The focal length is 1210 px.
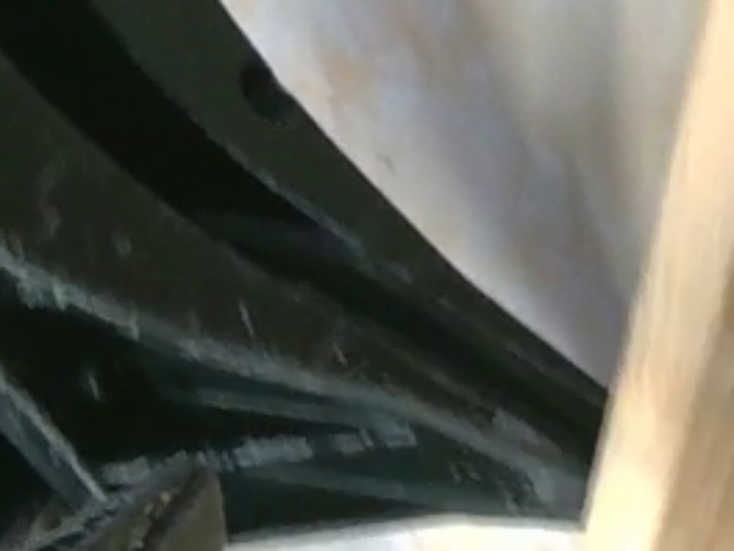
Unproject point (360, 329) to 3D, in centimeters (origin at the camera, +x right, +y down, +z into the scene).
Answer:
(0.0, 0.8, 16.9)

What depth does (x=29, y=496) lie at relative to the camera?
194mm

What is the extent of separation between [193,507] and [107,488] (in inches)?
2.07

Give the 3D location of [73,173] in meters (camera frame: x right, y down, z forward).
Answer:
(-0.035, -0.012, 0.152)

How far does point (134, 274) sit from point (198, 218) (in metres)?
0.023

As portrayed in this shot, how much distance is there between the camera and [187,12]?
0.166m

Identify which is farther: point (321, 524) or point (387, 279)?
point (321, 524)

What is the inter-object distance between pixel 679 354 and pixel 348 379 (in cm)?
4.6

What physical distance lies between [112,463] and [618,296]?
0.082 metres

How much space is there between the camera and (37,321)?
168 mm

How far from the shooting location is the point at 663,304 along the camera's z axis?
0.150 m

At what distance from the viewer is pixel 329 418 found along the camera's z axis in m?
0.176

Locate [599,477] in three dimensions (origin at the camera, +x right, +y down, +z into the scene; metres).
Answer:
(0.034, 0.029, 0.171)

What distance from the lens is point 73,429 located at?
180mm

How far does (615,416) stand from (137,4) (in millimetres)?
83

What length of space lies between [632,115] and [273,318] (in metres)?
0.061

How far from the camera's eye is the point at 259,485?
194 millimetres

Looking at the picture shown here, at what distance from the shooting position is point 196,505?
140 millimetres

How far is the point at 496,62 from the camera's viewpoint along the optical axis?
0.680ft
